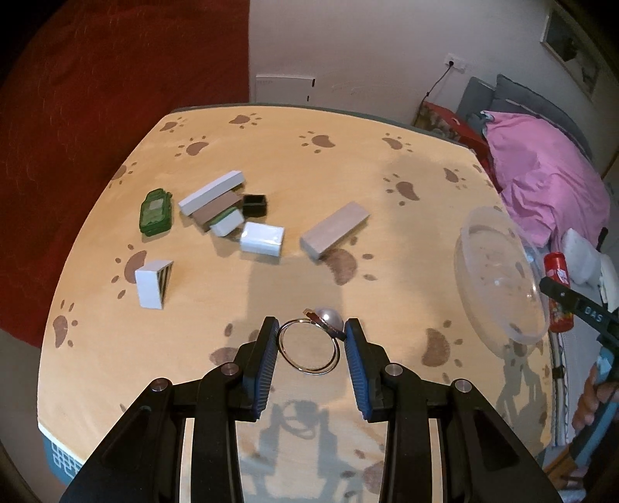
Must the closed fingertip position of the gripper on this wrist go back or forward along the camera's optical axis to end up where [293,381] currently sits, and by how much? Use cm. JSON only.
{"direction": "forward", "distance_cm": 6.5}

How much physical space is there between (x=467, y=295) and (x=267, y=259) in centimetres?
25.4

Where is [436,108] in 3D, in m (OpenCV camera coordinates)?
(0.853, -1.046, 1.190)

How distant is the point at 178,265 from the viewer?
0.779ft

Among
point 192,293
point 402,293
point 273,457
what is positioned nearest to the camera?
point 273,457

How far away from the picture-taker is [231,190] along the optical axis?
297 millimetres

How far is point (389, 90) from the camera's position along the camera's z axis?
4.140 ft

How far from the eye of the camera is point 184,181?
30.0 centimetres

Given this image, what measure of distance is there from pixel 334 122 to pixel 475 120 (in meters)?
1.474

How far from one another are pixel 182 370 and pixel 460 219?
0.424 meters

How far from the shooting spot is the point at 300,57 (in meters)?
1.119

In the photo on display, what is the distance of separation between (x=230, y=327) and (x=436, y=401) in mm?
193

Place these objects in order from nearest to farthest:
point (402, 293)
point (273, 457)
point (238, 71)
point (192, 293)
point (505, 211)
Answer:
point (273, 457) < point (192, 293) < point (402, 293) < point (505, 211) < point (238, 71)

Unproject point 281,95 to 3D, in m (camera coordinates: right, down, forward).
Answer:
(-0.197, -1.168, 1.360)

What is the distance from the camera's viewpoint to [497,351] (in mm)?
223

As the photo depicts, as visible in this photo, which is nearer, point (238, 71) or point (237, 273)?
point (237, 273)

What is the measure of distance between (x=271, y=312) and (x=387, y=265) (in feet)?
0.460

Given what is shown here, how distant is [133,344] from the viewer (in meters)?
0.187

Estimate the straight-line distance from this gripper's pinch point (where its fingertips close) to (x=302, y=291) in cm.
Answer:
11.0

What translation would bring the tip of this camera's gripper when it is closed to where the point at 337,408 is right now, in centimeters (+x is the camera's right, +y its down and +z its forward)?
(2.5, 9.6, 5.6)

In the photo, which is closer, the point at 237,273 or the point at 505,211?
the point at 237,273

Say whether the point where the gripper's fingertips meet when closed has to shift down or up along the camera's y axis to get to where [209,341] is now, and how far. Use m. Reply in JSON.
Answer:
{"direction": "down", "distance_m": 0.039}

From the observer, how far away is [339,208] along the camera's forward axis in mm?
300

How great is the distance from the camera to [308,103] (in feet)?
4.630

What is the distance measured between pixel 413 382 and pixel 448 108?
199.2cm

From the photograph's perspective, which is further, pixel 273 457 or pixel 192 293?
pixel 192 293

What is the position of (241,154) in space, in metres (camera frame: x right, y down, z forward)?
(-0.108, -0.172, 0.337)
